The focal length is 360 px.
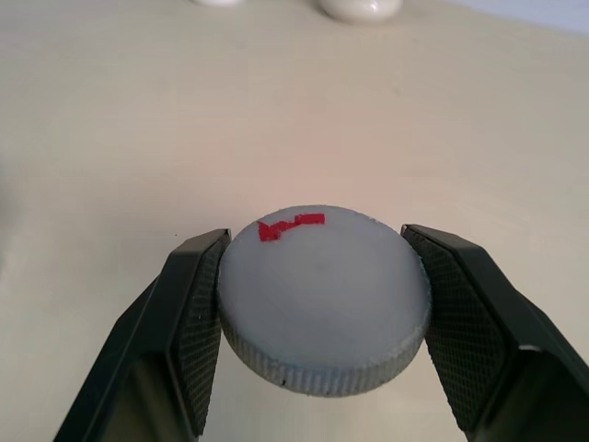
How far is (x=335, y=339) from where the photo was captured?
0.222ft

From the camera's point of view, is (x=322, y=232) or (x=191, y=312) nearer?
(x=191, y=312)

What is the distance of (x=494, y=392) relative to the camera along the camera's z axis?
60 mm

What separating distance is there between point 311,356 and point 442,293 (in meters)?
0.03

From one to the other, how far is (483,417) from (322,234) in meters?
0.05

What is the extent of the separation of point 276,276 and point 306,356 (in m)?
0.02

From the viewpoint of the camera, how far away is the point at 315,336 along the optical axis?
0.223 ft

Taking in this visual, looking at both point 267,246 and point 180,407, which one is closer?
point 180,407

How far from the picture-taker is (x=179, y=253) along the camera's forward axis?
0.08 m

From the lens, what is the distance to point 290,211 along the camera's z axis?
0.09m

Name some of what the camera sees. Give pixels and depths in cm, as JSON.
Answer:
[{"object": "lid", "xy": [323, 296], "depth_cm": 7.4}]

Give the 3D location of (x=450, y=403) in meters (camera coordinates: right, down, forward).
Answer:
(0.033, 0.038, 0.072)

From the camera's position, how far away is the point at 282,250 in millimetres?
83

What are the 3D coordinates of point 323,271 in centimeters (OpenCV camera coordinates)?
(0.8, 1.2, 7.9)

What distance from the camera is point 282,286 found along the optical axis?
2.98 inches

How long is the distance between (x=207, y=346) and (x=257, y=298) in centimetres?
1.4

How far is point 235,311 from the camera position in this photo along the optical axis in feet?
0.24
